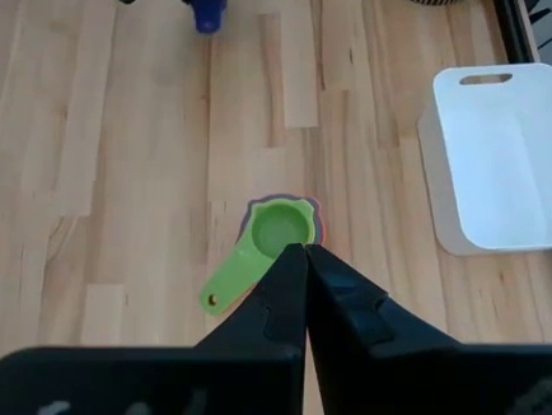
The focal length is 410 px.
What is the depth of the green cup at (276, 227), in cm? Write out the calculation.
True size ≈ 12.2 cm
Edge pixels: (212, 275), (313, 201)
Size in pixels = √((313 - 212)² + (275 - 201)²) = 125 px
Depth = focal length · true size / size in pixels = 410 · 12.2 / 125 = 40.0 cm
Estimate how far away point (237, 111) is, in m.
0.521
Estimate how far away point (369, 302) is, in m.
0.073
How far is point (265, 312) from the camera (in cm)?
6.8
